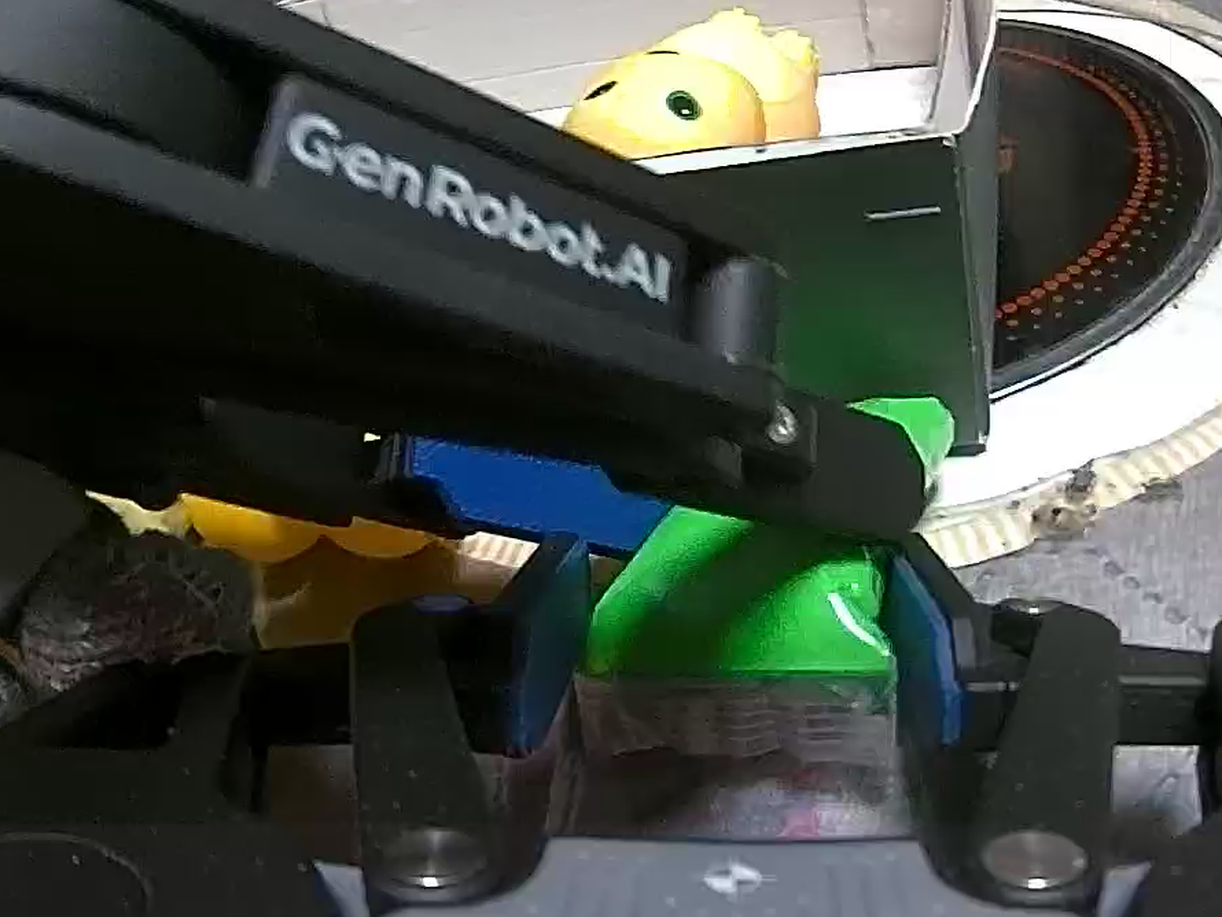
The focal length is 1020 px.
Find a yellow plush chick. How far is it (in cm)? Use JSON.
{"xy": [659, 103], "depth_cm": 18.6}
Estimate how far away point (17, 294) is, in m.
0.068
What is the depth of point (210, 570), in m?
0.106
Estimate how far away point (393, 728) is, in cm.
7.1
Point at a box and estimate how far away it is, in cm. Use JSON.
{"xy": [880, 214], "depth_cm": 17.0}
